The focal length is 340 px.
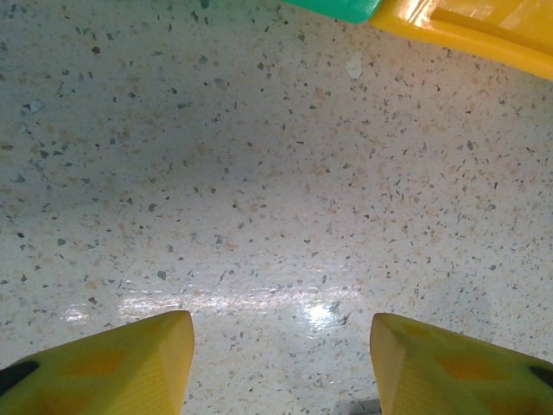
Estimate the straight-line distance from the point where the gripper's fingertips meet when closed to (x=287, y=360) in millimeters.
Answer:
83

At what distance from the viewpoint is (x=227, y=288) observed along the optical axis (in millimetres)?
147

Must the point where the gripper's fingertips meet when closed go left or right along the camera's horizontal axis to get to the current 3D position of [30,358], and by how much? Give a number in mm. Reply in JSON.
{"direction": "left", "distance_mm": 50}

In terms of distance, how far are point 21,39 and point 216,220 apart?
0.290 feet

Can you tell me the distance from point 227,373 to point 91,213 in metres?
0.094

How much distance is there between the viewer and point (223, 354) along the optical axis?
154mm

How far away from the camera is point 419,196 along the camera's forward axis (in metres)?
0.163

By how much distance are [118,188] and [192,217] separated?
1.15 inches

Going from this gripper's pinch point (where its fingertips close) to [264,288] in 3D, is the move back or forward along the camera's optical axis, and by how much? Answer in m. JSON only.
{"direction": "forward", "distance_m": 0.059}

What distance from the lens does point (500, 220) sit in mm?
182

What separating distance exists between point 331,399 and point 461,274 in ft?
0.321

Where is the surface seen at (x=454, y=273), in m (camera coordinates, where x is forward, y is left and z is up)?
(0.182, -0.097, -0.036)

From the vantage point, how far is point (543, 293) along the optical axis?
0.677 ft

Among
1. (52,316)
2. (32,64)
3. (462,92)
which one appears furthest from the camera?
(462,92)

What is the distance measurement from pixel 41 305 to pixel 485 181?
209 millimetres

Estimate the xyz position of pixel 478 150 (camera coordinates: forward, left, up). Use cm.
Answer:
(16.7, -10.1, 2.9)

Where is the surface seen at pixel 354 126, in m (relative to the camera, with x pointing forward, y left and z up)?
(0.146, -0.034, 0.035)

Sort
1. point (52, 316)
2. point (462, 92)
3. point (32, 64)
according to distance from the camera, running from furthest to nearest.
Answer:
point (462, 92) → point (52, 316) → point (32, 64)

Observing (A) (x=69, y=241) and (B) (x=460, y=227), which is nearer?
(A) (x=69, y=241)

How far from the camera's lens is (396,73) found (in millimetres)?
145

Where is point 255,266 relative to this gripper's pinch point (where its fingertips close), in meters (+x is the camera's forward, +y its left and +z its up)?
(0.055, 0.011, 0.008)

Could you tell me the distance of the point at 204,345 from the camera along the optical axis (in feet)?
0.494

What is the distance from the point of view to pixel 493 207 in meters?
0.178

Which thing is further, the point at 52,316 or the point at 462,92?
the point at 462,92

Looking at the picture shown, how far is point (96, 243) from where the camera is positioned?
0.128m

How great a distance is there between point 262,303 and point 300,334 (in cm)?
2.7

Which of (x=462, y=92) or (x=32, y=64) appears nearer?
(x=32, y=64)
